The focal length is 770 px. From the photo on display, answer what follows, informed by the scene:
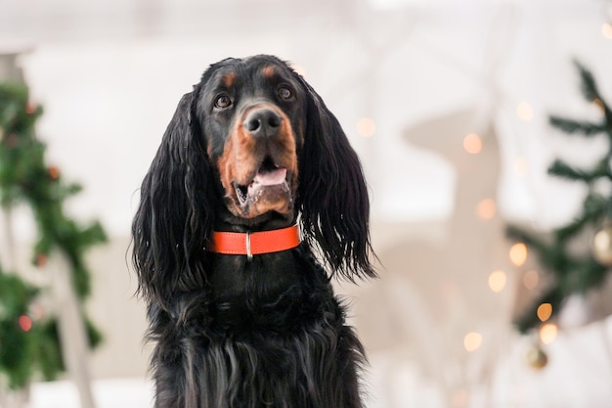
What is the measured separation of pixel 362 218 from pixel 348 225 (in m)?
0.04

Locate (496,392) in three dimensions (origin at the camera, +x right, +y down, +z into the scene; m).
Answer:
(0.92, 0.91, 3.74)

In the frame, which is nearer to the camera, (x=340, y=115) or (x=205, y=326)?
(x=205, y=326)

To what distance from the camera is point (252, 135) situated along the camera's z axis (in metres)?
1.23

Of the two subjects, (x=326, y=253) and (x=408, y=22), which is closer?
(x=326, y=253)

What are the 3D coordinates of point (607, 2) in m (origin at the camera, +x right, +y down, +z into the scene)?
(1.42, -0.95, 3.64)

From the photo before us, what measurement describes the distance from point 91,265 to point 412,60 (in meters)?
1.79

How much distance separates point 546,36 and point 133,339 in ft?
8.02

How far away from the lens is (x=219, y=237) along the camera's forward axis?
52.6 inches

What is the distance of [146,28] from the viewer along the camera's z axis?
3.64m

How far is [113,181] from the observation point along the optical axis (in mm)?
3682

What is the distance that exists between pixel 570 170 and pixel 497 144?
670 millimetres

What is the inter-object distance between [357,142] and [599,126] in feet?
3.55

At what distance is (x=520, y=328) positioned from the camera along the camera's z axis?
3.30 metres

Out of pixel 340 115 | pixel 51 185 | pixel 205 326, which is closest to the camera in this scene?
pixel 205 326

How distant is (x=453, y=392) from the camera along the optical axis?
368 cm

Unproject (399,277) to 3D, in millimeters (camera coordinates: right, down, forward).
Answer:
(441, 346, 3648)

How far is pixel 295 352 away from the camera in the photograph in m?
1.28

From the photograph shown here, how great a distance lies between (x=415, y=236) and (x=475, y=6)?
112 centimetres

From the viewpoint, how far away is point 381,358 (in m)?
3.68

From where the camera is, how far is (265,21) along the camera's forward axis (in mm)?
3602

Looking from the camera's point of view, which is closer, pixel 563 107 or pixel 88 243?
pixel 88 243

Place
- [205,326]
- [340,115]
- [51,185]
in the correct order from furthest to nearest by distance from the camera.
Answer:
[340,115] → [51,185] → [205,326]
